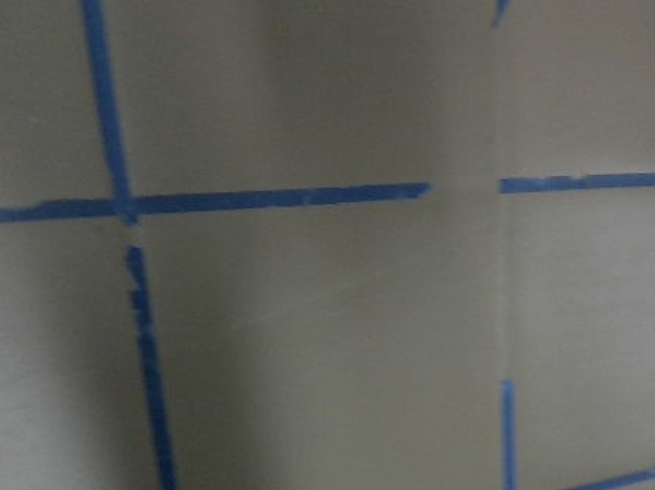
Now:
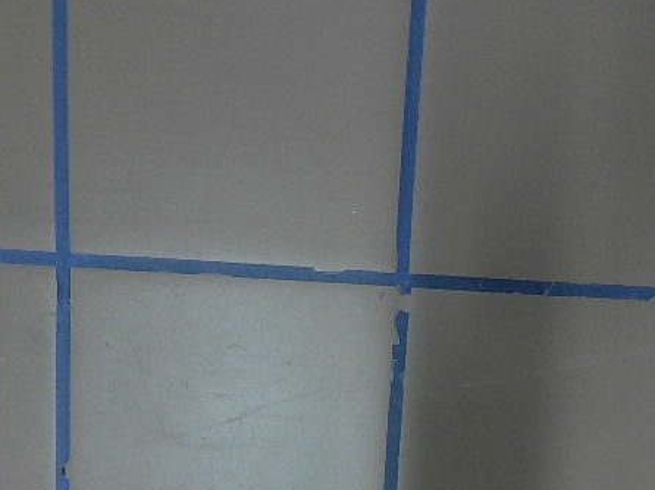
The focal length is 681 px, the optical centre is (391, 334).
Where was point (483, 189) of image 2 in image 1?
[210, 84]
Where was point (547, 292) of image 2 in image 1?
[307, 202]
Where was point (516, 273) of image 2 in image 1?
[267, 184]
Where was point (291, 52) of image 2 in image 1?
out of view
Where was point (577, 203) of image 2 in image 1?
[324, 92]
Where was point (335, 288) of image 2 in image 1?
[35, 230]
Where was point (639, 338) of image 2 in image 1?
[414, 241]
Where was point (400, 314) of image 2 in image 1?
[130, 251]
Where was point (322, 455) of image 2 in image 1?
[64, 447]
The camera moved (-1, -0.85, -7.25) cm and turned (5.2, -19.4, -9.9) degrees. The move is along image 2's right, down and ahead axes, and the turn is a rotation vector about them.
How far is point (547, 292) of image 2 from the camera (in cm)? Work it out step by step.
In image 1: (307, 202)
Lens distortion: small
Corrected for the turn = (307, 202) rotated by (-5.2, 19.4, 9.9) degrees = (558, 271)
Parallax in y = 271 − 292 = -21 px
Pixels from centre = 271 − 334 = -63 px
Depth = (focal length × move down − pixels from centre × move ahead) / parallax = (681 × (-0.85) − (-63) × (-7.25)) / (-21) = (-578.85 − 456.75) / (-21) = -1035.6 / (-21) = 49.3 cm
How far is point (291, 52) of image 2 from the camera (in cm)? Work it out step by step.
In image 1: out of view, so can't triangulate
Depth by eye ≈ 46.3 cm
